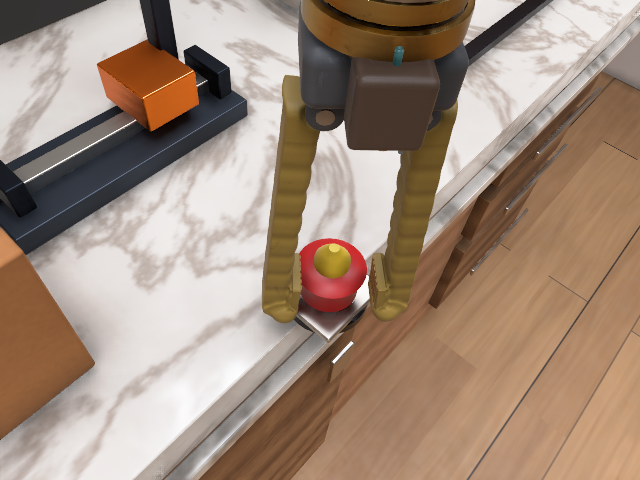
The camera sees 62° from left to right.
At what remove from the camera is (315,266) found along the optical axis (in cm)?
40.6

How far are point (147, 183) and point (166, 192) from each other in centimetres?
2.2

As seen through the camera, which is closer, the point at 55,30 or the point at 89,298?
the point at 89,298

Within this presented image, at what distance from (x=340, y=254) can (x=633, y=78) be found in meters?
2.277

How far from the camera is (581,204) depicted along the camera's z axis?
1.785 m

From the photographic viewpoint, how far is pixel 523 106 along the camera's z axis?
62.4 centimetres

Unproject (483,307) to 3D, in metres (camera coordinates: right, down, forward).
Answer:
(0.464, 0.191, 1.522)

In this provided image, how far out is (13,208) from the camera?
44.2 cm

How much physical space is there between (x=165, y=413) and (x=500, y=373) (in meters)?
1.196

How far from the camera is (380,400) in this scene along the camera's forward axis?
1.340 m

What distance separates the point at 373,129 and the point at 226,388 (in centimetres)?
26.0

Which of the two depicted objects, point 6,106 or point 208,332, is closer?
point 208,332

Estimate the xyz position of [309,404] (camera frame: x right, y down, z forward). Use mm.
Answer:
(-16, 244, 795)

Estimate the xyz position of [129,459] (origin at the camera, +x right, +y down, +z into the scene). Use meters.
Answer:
(-0.130, 0.150, 0.367)

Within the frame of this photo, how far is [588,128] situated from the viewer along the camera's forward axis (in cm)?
202.0

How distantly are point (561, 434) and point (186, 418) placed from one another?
1.215 metres

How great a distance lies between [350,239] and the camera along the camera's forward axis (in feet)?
1.612

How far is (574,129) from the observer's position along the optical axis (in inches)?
79.15

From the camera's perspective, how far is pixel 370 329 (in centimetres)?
94.9

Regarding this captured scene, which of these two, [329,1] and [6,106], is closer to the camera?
[329,1]

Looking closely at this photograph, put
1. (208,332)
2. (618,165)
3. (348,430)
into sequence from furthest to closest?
1. (618,165)
2. (348,430)
3. (208,332)

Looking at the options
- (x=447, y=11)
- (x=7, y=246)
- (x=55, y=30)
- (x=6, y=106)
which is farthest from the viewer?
(x=55, y=30)

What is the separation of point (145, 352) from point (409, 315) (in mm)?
857
